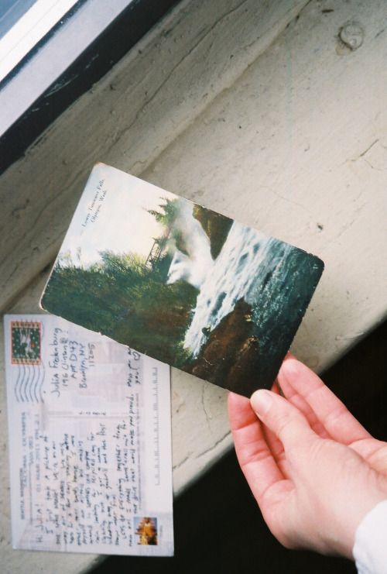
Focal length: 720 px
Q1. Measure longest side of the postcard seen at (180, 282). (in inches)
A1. 5.5 in

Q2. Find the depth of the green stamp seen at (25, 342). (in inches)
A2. 17.5 in

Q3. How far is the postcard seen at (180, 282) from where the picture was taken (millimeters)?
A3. 408 mm

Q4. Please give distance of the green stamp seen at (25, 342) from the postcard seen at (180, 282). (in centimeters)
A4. 10.9 cm

